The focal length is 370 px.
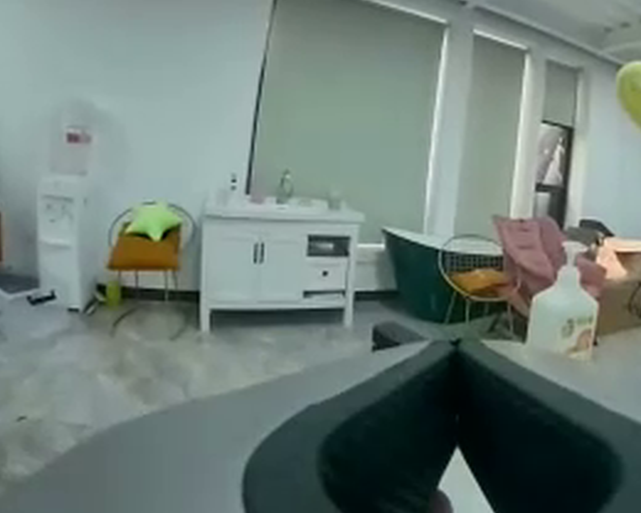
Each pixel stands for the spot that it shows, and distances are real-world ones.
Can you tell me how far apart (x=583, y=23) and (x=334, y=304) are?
11.943 ft

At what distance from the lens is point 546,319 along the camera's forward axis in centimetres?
49.8

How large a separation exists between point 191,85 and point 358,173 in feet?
4.785

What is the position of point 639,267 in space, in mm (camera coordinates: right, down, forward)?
(2539, 236, 2324)

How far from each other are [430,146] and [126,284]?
2.678m

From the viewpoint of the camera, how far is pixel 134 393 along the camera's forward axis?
6.065 ft

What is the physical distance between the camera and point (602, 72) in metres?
3.097

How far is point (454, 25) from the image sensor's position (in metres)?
2.752

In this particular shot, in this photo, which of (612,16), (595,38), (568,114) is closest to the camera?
(612,16)

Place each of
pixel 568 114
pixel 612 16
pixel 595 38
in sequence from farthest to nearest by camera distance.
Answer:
pixel 568 114
pixel 595 38
pixel 612 16

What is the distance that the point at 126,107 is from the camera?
99.88 inches

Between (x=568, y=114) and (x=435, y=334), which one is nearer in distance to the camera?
(x=435, y=334)

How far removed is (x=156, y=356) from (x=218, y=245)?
725 mm

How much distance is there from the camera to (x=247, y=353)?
2.320 meters

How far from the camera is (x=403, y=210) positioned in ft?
10.533

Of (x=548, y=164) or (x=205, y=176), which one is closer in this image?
(x=205, y=176)

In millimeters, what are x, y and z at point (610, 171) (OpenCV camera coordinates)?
(3407, -895, 3426)

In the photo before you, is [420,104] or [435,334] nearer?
[435,334]

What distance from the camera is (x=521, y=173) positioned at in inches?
128.14

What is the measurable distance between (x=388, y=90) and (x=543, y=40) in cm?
190.1

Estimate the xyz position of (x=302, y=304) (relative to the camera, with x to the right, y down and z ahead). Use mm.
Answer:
(-126, 321, 2608)

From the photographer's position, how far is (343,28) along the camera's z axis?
2.698 meters

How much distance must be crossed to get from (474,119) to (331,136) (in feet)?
4.508
